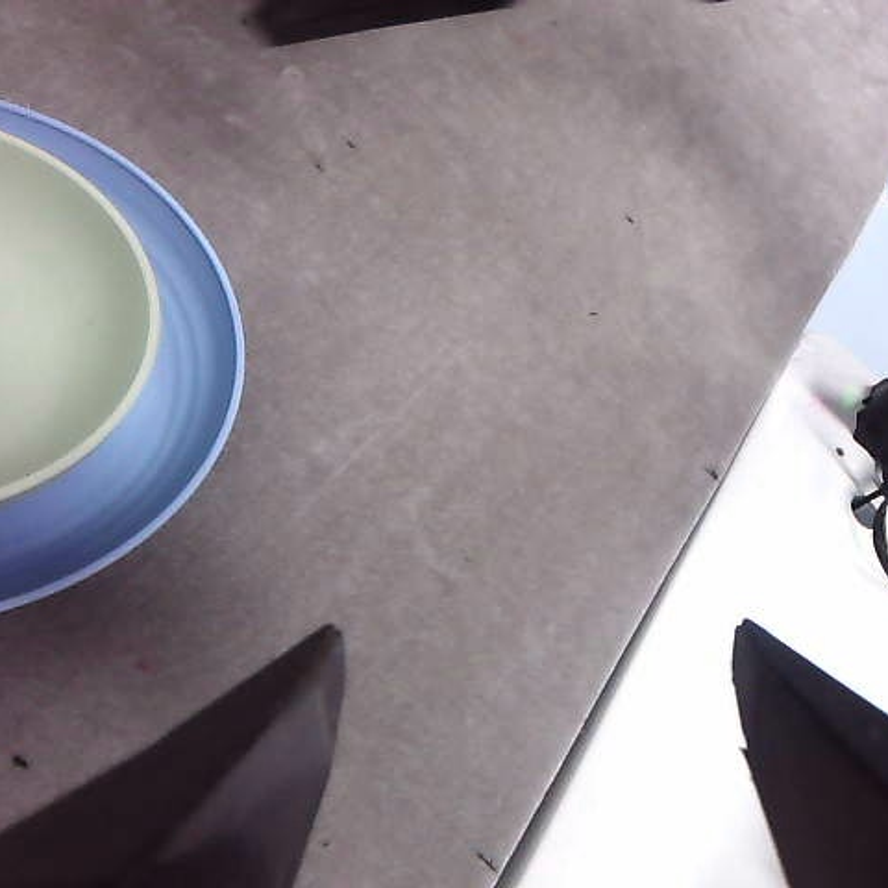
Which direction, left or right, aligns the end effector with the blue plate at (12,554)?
left
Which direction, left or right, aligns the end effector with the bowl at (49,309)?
left
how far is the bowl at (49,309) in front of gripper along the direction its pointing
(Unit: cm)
16.7
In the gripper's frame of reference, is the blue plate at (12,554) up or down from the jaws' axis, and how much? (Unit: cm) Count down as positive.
4.0
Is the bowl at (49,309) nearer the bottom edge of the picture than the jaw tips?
no
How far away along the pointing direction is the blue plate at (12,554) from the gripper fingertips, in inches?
4.1
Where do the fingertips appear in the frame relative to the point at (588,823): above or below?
above
